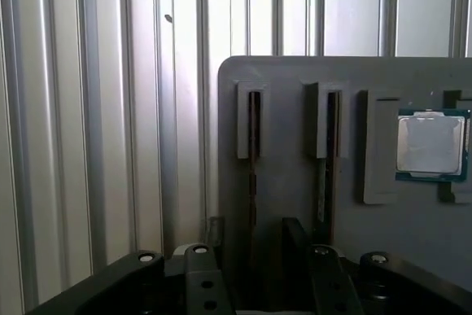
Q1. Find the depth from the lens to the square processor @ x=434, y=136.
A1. 6.3 in

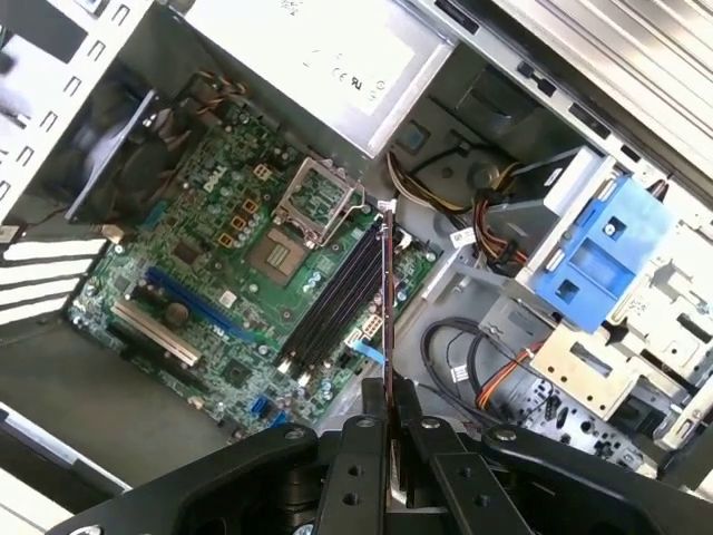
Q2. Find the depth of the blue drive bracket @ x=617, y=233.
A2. 9.7 in

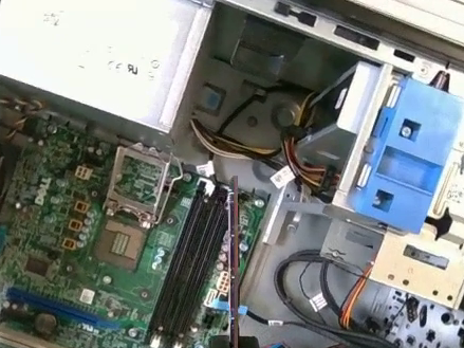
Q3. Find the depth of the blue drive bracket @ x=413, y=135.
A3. 9.5 in

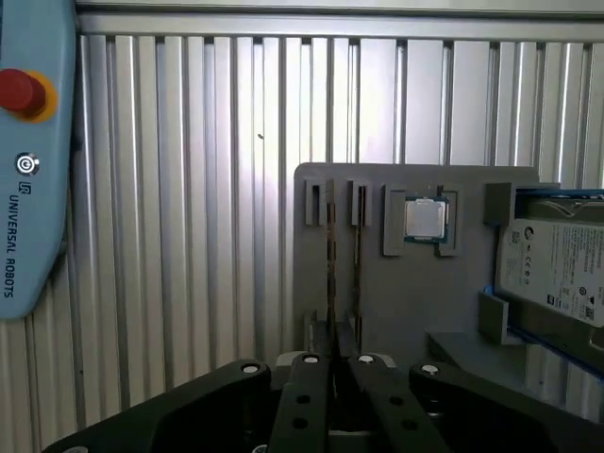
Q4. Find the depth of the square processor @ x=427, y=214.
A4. 11.9 in

